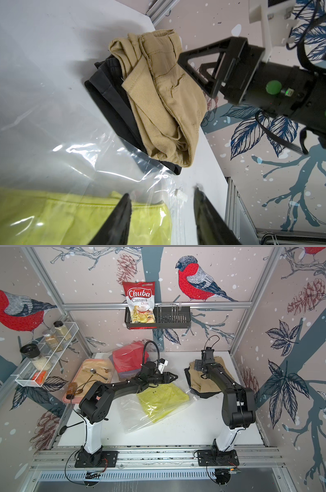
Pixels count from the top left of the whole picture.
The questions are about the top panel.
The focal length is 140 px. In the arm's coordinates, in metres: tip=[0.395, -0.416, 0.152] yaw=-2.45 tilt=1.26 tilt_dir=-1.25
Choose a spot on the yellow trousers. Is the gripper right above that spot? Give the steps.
Yellow trousers: at (53, 217)
Going straight down, the gripper lands at: (96, 207)
Offset right in the image ≈ -0.037 m
Offset up in the image ≈ -0.009 m
Image right, in the arm's axes = (cos(yaw), sin(yaw)) = (cos(-2.45), sin(-2.45)) = (-0.770, -0.638)
Image up, in the arm's axes = (-sin(yaw), cos(yaw)) = (0.638, -0.770)
Move = offset right × image right + offset up × image up = -0.037 × (-0.770, -0.638) + (-0.009) × (0.638, -0.770) = (0.023, 0.031) m
Target = tip + move = (0.395, -0.416) + (0.023, 0.031) = (0.418, -0.385) m
Length of the move = √(0.023² + 0.031²) = 0.039 m
Lined up (within 0.02 m)? 0.039 ≥ 0.02, so no
